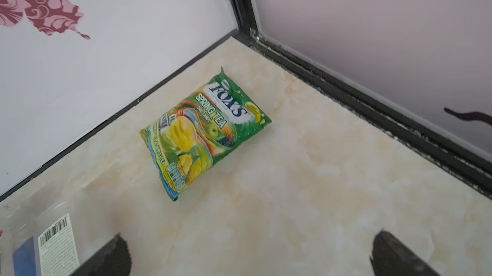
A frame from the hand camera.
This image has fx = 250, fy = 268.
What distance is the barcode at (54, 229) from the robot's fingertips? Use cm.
~25.8 cm
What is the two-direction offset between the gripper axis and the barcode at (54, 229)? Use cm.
left: 19.3 cm, down: 13.1 cm
